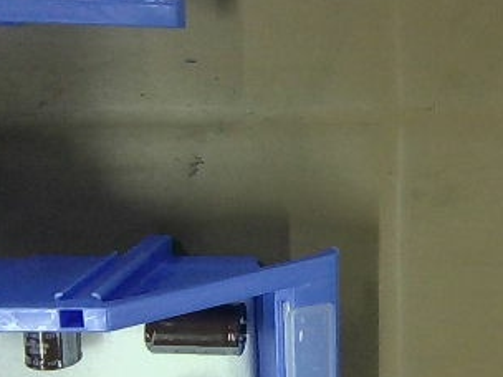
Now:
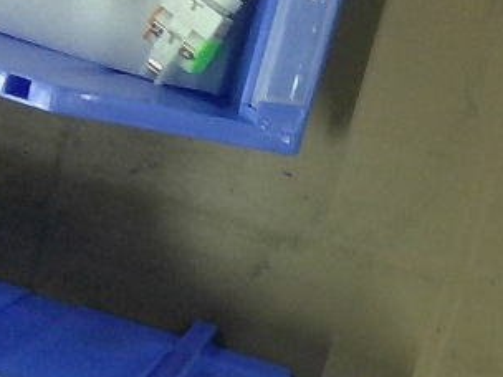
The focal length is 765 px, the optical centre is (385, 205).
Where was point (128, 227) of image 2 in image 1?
[54, 163]
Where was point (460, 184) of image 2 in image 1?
[365, 17]
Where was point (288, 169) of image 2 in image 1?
[189, 55]
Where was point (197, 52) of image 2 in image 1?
out of view
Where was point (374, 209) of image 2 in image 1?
[288, 69]
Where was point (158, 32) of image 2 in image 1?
out of view
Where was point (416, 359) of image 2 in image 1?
[378, 210]
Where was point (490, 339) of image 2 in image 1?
[445, 167]
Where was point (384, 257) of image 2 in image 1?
[314, 115]
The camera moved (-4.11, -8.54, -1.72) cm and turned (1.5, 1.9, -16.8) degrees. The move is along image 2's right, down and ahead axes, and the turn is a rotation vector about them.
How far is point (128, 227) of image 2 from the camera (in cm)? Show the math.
Same point in image 1: (54, 163)
Lens distortion: small
Corrected for the turn = (54, 163) rotated by (-1.5, -1.9, 16.8) degrees = (49, 84)
Parallax in y = 84 - 227 = -143 px
Pixels from centre = 84 - 205 = -121 px
Depth = (focal length · move down - pixels from centre · move ahead) / parallax = (765 · (-8.54) - (-121) · (-1.72)) / (-143) = (-6533.1 - 208.12) / (-143) = -6741.22 / (-143) = 47.1 cm
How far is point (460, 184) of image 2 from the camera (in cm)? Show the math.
Same point in image 1: (365, 17)
Lens distortion: small
Corrected for the turn = (365, 17) rotated by (-1.5, -1.9, 16.8) degrees = (392, 36)
Parallax in y = 36 - 184 = -148 px
Pixels from centre = 36 - 205 = -169 px
Depth = (focal length · move down - pixels from centre · move ahead) / parallax = (765 · (-8.54) - (-169) · (-1.72)) / (-148) = (-6533.1 - 290.68) / (-148) = -6823.78 / (-148) = 46.1 cm
